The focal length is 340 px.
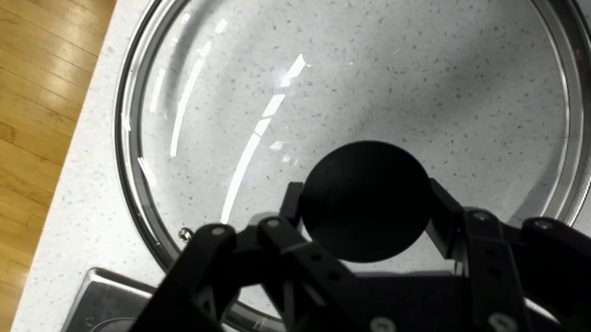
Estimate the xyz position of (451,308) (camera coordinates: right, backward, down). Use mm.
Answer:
(37, -82, 35)

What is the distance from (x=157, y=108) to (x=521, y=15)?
0.799 feet

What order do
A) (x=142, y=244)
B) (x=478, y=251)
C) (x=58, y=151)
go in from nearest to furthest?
1. (x=478, y=251)
2. (x=142, y=244)
3. (x=58, y=151)

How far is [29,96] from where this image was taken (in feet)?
3.585

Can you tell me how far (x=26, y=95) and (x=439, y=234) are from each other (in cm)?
136.1

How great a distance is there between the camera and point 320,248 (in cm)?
9.8

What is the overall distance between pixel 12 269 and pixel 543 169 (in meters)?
1.725

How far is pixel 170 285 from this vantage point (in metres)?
0.090

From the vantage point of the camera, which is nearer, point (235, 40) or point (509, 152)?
point (235, 40)

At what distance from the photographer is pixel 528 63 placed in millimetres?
221

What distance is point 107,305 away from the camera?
0.928 ft

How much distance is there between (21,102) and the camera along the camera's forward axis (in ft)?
3.603

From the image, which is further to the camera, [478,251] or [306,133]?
[306,133]

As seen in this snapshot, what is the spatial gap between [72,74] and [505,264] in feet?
4.220

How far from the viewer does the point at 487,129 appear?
0.235 meters

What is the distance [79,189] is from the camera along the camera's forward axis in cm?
25.2

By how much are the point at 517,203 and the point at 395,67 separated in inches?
5.54

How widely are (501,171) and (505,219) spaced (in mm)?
40

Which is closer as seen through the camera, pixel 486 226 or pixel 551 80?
pixel 486 226

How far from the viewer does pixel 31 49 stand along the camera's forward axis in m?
1.045

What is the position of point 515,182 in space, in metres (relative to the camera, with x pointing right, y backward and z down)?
(0.159, -0.248, 0.015)

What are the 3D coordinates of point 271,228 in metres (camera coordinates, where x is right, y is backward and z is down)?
(-0.010, -0.118, 0.023)

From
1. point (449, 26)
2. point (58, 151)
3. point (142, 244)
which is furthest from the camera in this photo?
point (58, 151)
